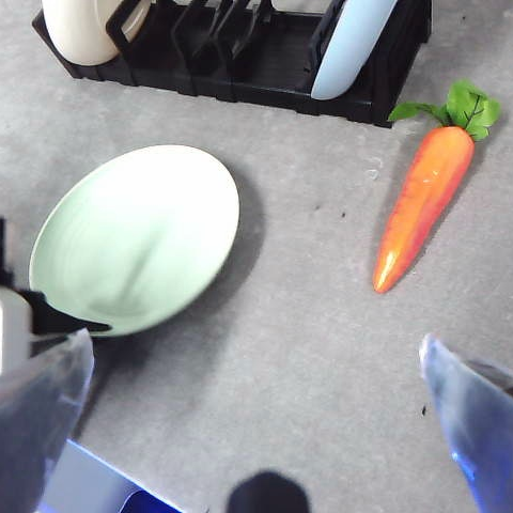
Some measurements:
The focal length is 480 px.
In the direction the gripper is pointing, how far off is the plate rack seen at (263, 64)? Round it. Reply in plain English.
The plate rack seen at (263, 64) lies ahead of the gripper tips, along the gripper axis, by 16in.

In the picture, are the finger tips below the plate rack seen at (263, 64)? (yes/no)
Yes.

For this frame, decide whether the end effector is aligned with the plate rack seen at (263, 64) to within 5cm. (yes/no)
no

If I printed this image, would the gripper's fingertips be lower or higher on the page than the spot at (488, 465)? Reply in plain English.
The gripper's fingertips are higher in the image.

